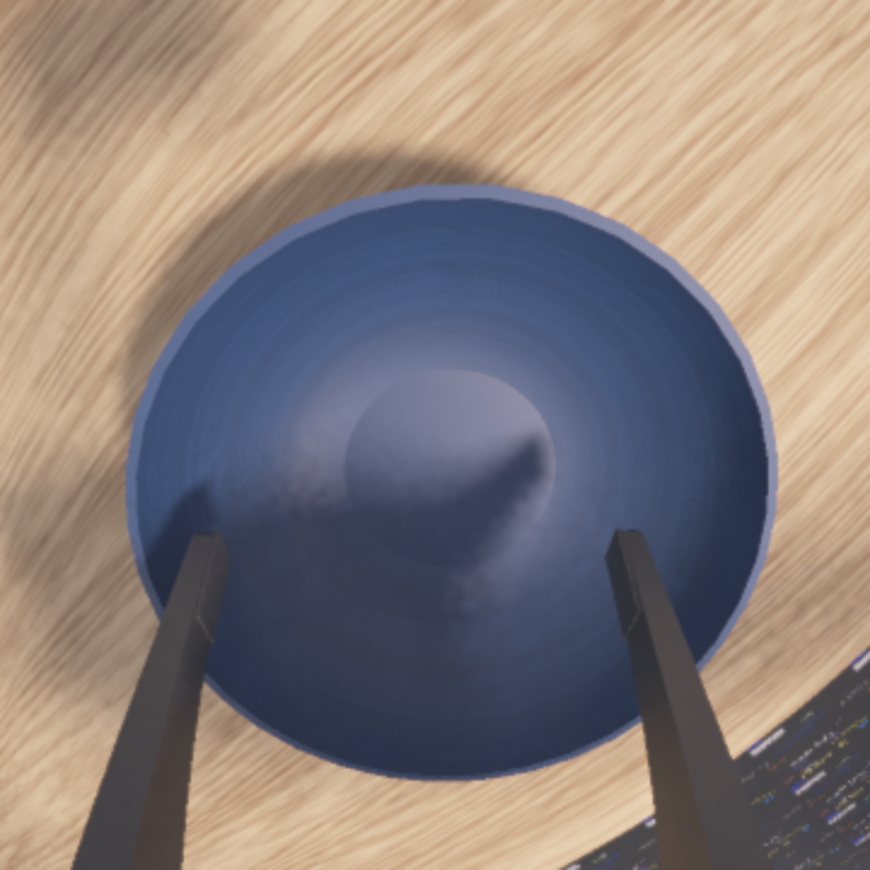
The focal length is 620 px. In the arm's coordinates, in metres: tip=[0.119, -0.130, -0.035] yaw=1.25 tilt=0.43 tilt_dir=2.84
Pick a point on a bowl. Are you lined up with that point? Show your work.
Bowl: at (450, 474)
Going straight down, the gripper lands at: (418, 479)
Offset right in the image ≈ 0.009 m
Offset up in the image ≈ 0.001 m
Image right, in the arm's axes = (cos(yaw), sin(yaw)) = (cos(1.25), sin(1.25)) = (0.315, 0.949)
Image up, in the arm's axes = (-sin(yaw), cos(yaw)) = (-0.949, 0.315)
Move = offset right × image right + offset up × image up = 0.009 × (0.315, 0.949) + 0.001 × (-0.949, 0.315) = (0.002, 0.009) m
Target = tip + move = (0.119, -0.130) + (0.002, 0.009) = (0.121, -0.121) m
Length of the move = √(0.002² + 0.009²) = 0.009 m
Lined up (within 0.02 m)? 0.009 < 0.02, so yes
